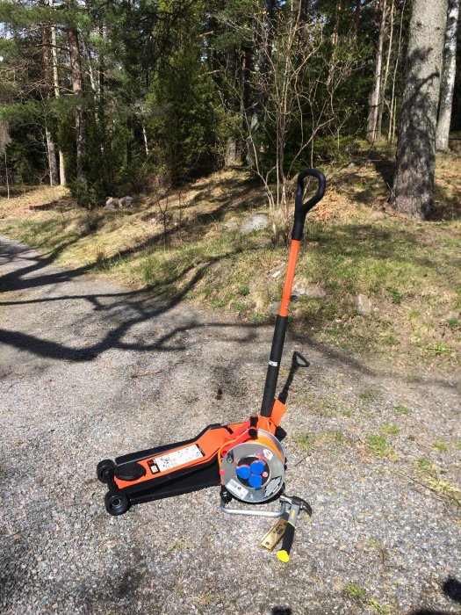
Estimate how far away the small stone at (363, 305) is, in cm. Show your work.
Opposite edges: (364, 294), (364, 315)
Physical size ≈ 27.0 cm
Size in pixels = 315 − 294 = 21 px
Focal length ≈ 400 px
Depth = focal length × physical size / size in pixels = 400 × 27.0 / 21 = 514.3 cm
